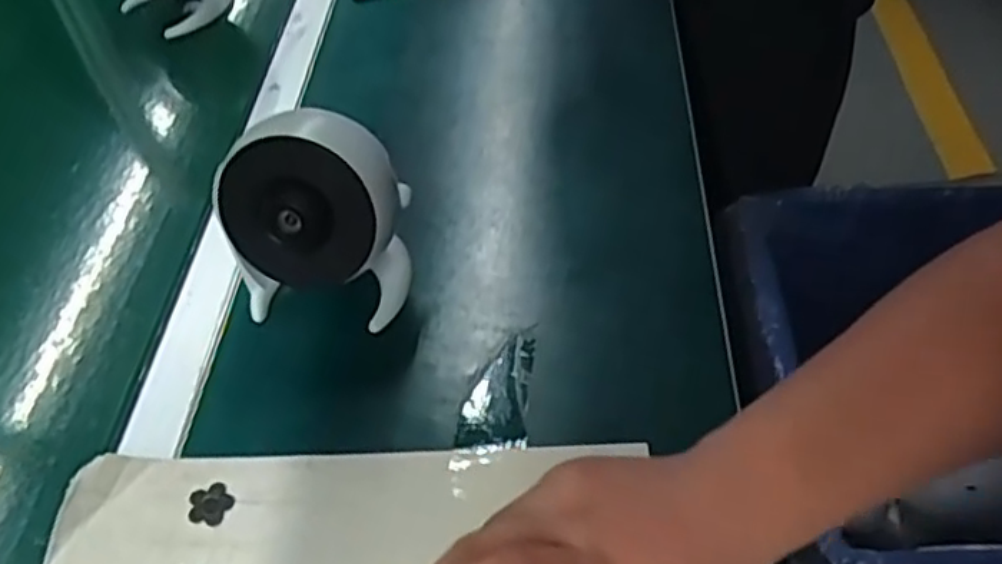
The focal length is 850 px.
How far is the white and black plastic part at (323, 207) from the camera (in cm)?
57.2
